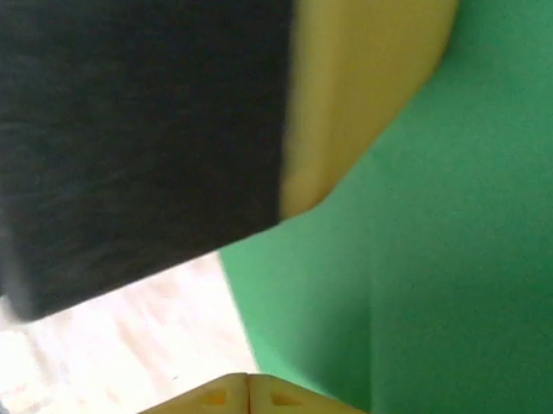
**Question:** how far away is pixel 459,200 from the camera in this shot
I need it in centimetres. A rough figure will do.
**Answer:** 8 cm.

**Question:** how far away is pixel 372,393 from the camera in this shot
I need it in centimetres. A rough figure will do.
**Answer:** 10 cm.

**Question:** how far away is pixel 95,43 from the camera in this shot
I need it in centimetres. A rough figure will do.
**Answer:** 4 cm.

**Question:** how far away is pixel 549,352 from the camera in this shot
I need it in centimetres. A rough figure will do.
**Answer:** 7 cm.

